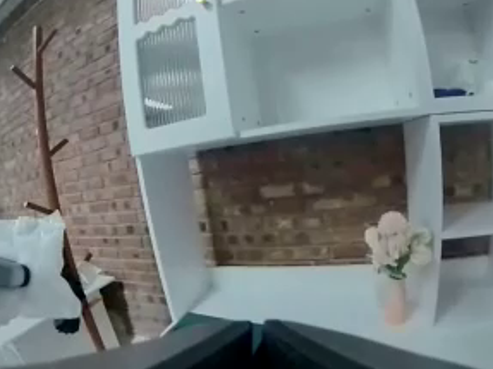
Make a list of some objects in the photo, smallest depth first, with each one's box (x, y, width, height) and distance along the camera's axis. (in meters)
flower vase: [378, 275, 29, 51]; 0.578 m
wooden coat rack: [10, 26, 95, 324]; 0.608 m

